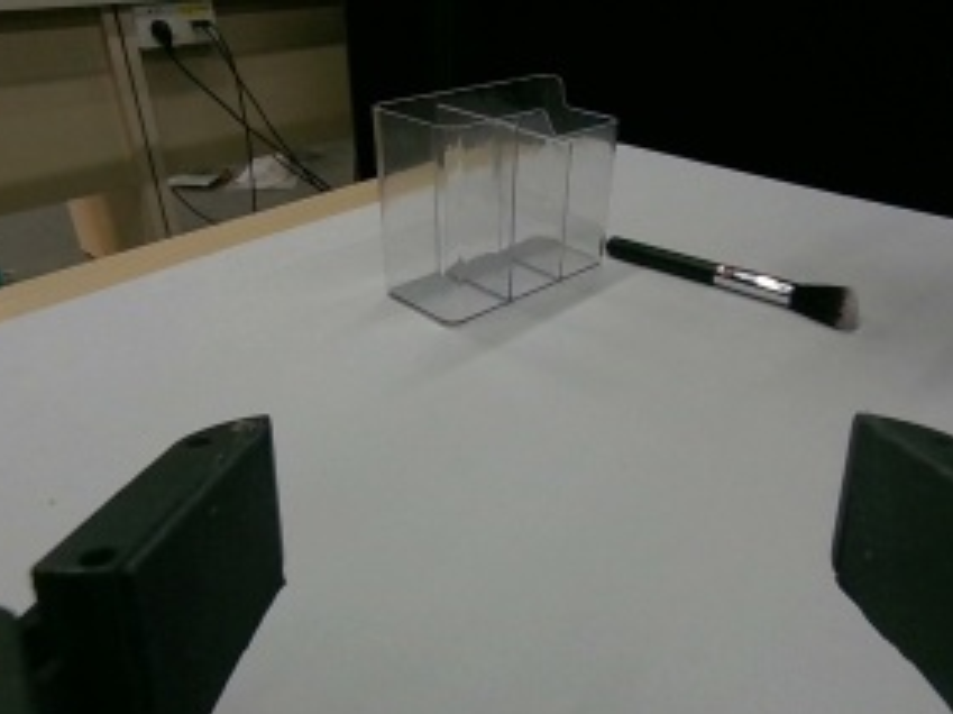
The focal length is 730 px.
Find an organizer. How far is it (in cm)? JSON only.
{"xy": [493, 156], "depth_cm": 34.5}
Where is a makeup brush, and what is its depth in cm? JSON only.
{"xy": [816, 301], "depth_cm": 40.0}
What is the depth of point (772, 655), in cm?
22.0
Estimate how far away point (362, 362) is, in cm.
35.1
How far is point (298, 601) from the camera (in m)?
0.230
